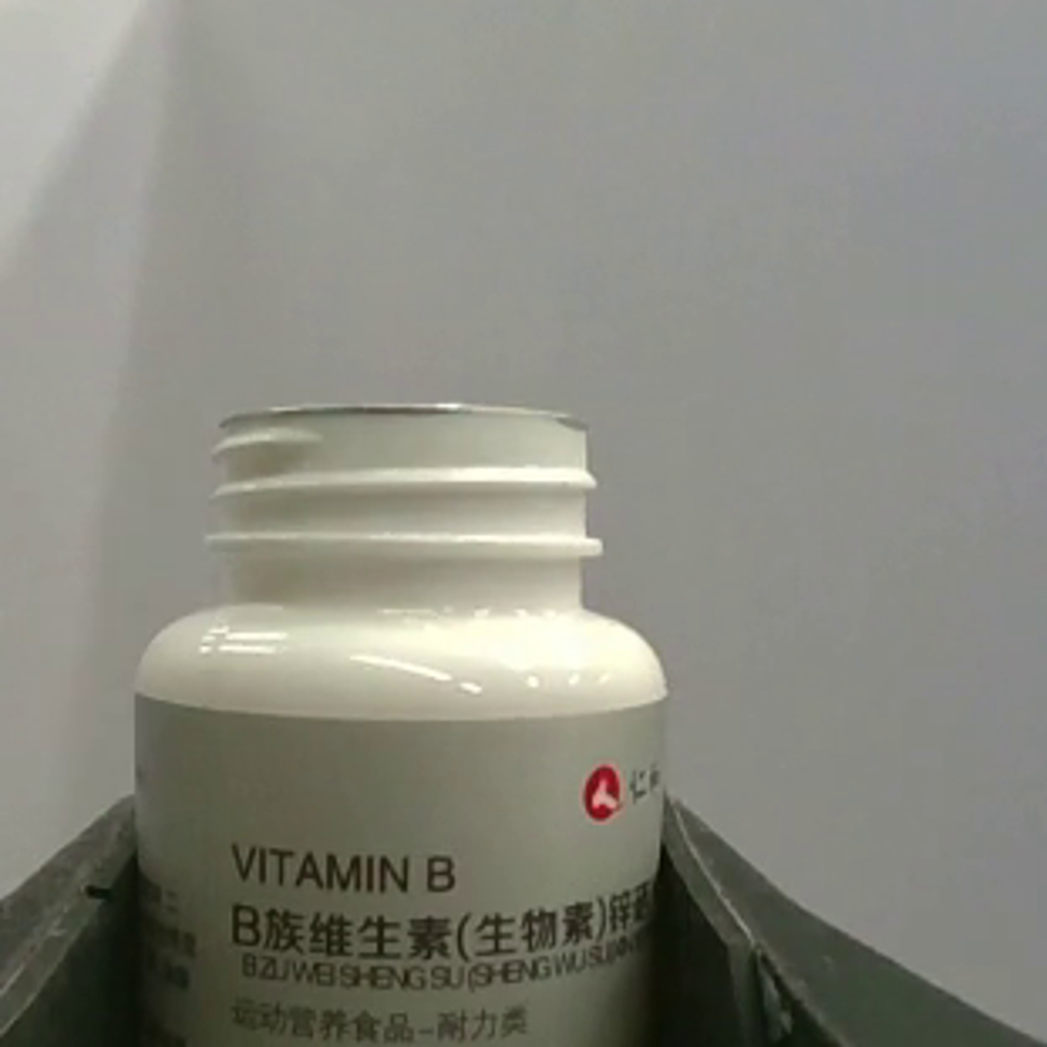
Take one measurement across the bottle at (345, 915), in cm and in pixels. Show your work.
Actual size ≈ 4.5 cm
Opposite edges: (143, 915), (651, 915)
Size in the image = 651 - 143 = 508 px
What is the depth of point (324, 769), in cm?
10.4
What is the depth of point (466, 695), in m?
0.104
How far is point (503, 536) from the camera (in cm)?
11.1
